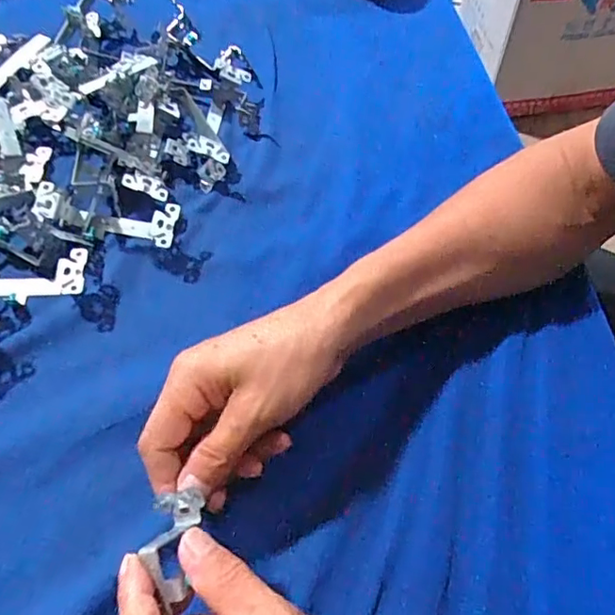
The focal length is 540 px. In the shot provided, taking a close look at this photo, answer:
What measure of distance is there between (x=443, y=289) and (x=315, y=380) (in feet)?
0.360

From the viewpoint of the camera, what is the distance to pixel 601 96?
3.946ft

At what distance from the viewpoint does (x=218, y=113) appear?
48.6 centimetres

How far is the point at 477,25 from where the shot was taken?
115.7 cm

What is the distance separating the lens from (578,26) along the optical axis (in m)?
1.028

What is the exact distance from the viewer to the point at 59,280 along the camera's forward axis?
0.402 metres

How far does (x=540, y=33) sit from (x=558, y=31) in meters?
0.041

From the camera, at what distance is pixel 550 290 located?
1.283 ft

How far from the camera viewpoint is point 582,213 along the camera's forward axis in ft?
1.195

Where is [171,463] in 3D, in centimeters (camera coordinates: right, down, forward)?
(-7.2, 8.4, 31.5)

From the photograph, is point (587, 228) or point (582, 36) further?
point (582, 36)

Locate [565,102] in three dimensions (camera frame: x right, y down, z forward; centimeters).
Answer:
(61.5, -49.0, 120.0)

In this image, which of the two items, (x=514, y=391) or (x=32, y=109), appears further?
(x=32, y=109)

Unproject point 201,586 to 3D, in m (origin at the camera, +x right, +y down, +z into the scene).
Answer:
(-0.047, 0.126, 0.268)

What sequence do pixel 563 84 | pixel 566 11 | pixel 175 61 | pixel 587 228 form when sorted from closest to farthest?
pixel 587 228, pixel 175 61, pixel 566 11, pixel 563 84

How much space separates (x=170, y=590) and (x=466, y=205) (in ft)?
0.918

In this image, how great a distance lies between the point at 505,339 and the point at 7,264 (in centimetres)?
36.9

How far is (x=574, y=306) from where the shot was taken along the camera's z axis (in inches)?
15.31

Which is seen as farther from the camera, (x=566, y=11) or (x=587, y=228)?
(x=566, y=11)

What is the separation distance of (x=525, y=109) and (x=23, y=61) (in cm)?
106.4

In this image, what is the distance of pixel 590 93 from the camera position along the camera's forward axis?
1197 mm

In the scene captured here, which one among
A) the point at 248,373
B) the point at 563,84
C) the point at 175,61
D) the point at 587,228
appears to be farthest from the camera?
the point at 563,84
